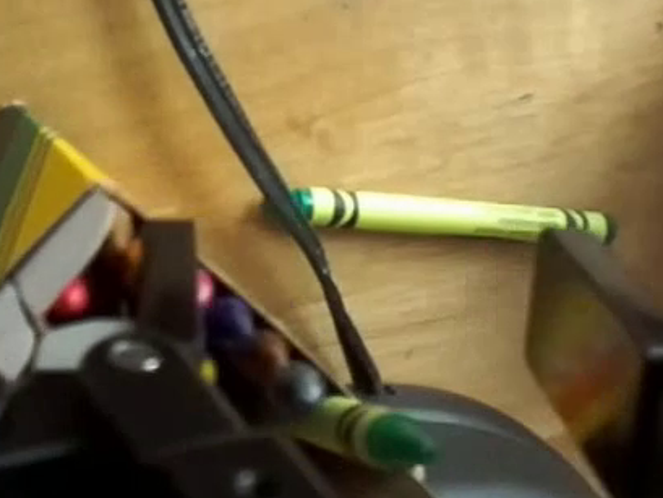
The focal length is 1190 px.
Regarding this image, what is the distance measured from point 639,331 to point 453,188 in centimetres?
15.0

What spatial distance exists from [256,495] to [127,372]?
3.0cm

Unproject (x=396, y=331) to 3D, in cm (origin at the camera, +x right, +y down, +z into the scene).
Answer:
(1.5, 1.9, 29.2)

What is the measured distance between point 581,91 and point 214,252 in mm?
98

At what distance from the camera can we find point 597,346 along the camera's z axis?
0.152m

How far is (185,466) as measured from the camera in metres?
0.099

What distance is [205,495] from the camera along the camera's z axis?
95 mm

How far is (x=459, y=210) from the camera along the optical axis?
28.0cm

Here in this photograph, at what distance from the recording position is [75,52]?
0.243m

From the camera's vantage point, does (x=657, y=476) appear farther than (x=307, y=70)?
No

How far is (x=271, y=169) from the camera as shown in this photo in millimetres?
254

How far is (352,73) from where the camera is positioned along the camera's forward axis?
271 mm

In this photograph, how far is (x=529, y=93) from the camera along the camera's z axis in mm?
291

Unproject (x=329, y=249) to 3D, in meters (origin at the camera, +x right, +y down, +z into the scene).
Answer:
(-0.001, 0.000, 0.279)

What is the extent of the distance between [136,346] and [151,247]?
0.029 metres

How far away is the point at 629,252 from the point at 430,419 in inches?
2.97

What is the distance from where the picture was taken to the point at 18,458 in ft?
0.372

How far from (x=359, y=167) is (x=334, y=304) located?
0.033 meters

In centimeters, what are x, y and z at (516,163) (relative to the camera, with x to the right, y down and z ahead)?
(4.3, -2.1, 29.4)
